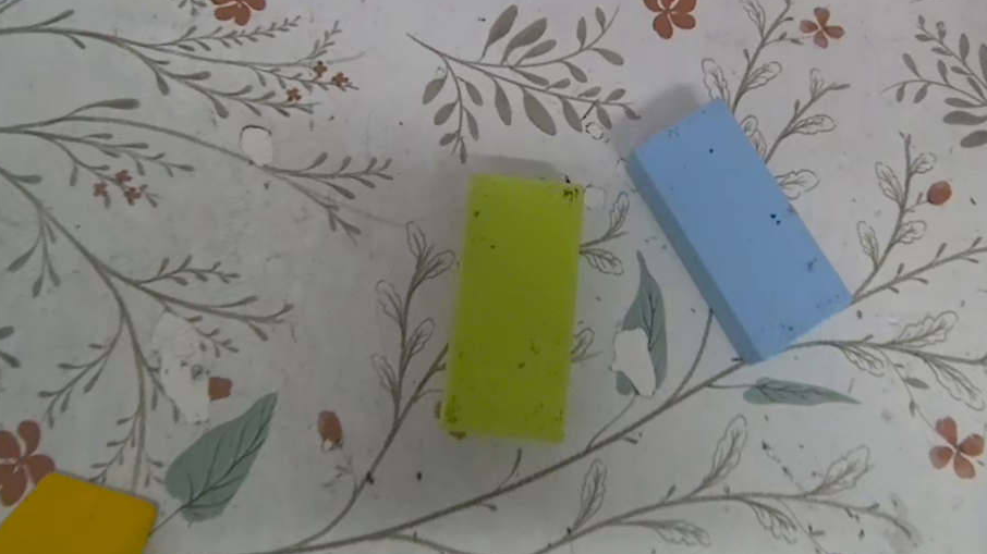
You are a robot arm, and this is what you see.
1. Taking the green block at (511,345) as reference, does the blue block at (758,263) lie to the right or left of it in the picture?
Right.
2. Based on the photo, is the green block at (511,345) too wide to grip with fingers that open to 0.01 m?
Yes.
3. Quick check: is the blue block at (758,263) less than 0.08 m wide?
Yes.
